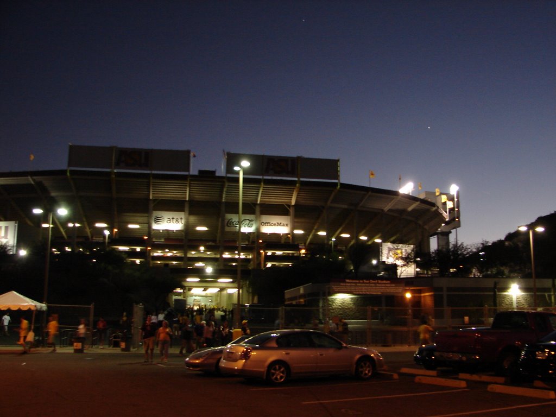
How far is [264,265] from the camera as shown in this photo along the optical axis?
75312 mm

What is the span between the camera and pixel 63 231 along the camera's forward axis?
2995 inches

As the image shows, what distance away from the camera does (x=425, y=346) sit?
16.8 metres

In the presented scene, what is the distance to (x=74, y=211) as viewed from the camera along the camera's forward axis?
2832 inches

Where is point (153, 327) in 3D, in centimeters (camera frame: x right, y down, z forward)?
(-440, 419, 2052)

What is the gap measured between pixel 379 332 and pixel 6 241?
181 ft

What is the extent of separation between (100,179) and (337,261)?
29.1 metres

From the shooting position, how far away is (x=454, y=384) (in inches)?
525

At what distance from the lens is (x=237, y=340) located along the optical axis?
55.9 ft

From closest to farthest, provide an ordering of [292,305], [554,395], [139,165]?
1. [554,395]
2. [292,305]
3. [139,165]

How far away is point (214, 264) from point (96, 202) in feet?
55.7

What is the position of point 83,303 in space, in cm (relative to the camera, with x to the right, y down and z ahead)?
(-1880, 917, 5628)

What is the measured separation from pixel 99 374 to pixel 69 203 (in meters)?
59.6

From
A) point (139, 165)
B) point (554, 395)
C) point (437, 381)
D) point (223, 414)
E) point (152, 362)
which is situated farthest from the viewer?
point (139, 165)

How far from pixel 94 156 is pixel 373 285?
1595 inches

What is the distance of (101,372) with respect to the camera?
16359mm

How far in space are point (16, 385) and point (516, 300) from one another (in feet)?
131

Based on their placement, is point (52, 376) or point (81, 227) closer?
point (52, 376)

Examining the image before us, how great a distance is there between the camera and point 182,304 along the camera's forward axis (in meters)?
62.2

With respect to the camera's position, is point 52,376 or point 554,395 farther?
point 52,376

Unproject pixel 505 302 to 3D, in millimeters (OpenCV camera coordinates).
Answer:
(17678, 7329, 45219)

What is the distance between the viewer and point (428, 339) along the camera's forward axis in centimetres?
2117
